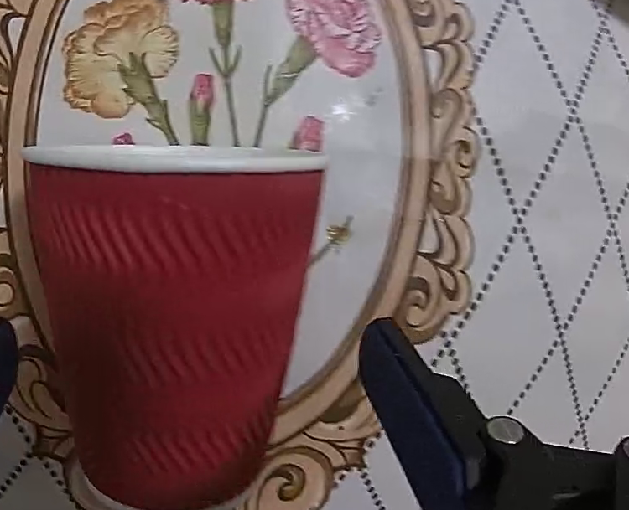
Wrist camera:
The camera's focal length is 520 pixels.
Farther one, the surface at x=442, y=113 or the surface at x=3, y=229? The surface at x=442, y=113
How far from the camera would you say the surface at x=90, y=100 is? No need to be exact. 7in
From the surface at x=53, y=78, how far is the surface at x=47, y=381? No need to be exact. 5in
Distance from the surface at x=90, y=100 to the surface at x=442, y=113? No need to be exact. 6in
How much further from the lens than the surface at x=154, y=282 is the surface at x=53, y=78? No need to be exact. 2in
